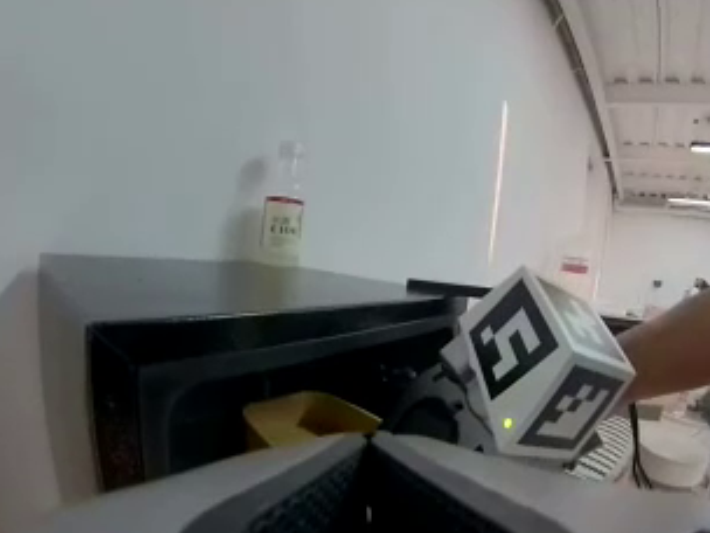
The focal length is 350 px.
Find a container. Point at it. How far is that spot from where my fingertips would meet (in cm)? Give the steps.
Where the fingertips would meet: at (384, 426), depth ≈ 11.0 cm
Container: at (300, 421), depth ≈ 37.6 cm
Forward = object depth - fingertip depth = 37.6 - 11.0 = 26.6 cm
Right of the fingertips ≈ -7.6 cm
Down from the fingertips ≈ 12.5 cm
Distance = √(forward² + right² + down²) = √(26.6² + (-7.6)² + 12.5²) = 30.4 cm
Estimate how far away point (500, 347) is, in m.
0.187
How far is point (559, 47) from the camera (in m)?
2.065
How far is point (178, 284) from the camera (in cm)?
24.4
